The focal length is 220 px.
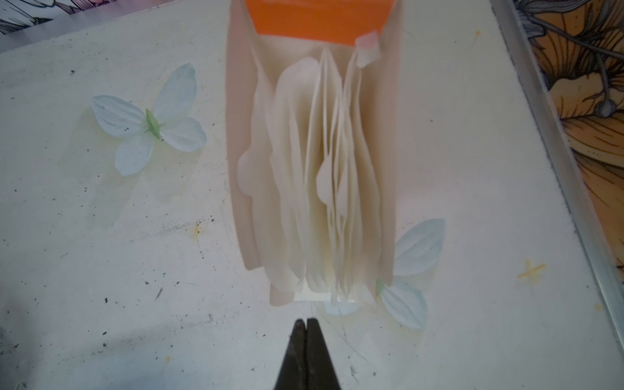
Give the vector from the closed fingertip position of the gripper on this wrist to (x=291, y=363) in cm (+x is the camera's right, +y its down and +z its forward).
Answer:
(-0.4, -0.4, -2.6)

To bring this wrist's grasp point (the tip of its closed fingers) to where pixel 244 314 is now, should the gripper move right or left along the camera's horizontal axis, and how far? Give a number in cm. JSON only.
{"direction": "left", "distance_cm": 5.0}

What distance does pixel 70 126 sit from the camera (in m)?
0.211

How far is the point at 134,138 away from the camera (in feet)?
0.676

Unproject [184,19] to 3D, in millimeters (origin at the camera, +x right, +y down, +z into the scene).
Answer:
(-121, -175, 218)

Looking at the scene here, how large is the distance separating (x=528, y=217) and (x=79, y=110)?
42.0cm

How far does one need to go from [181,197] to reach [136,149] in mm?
63

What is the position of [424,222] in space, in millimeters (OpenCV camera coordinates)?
(102, 13, 187)

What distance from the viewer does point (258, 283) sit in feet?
0.613

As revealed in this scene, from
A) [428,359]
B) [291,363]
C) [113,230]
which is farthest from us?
[113,230]

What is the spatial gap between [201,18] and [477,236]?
0.320 metres

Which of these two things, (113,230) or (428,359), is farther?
(113,230)

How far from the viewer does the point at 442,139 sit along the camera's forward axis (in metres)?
0.194

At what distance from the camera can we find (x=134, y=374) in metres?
0.183

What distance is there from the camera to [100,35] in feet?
0.721

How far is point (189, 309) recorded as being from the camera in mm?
187

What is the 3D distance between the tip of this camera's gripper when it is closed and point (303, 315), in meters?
0.095

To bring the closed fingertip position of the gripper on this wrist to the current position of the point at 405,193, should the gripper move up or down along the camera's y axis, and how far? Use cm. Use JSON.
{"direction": "up", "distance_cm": 6.1}

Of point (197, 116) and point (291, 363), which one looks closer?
point (291, 363)

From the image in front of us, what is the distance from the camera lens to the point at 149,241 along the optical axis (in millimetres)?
195

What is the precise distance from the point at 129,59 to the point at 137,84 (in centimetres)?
2.7

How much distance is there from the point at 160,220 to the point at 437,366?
26.1 centimetres

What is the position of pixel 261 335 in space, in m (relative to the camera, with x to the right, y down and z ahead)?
(-0.037, 0.101, 0.182)

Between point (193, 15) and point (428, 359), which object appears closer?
point (428, 359)

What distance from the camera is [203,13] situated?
21.7 centimetres

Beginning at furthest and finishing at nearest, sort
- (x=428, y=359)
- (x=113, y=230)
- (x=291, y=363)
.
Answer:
(x=113, y=230), (x=428, y=359), (x=291, y=363)

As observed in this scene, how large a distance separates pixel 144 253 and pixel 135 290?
1.17 inches
